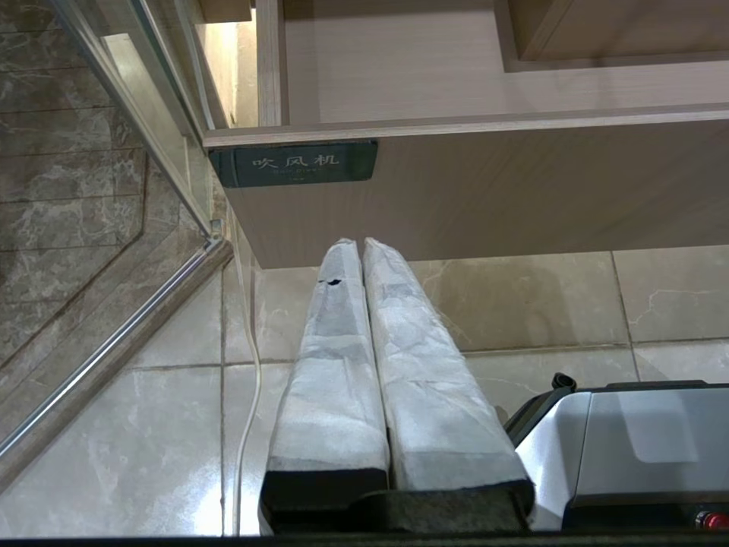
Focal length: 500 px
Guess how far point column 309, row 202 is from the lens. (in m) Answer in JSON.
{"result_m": 0.332}

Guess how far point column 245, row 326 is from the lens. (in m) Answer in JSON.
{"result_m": 0.625}

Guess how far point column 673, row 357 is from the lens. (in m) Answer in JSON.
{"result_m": 0.675}

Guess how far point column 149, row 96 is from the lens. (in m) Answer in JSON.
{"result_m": 0.428}

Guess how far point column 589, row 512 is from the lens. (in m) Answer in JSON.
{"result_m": 0.429}

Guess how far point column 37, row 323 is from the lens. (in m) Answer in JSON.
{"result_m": 0.570}

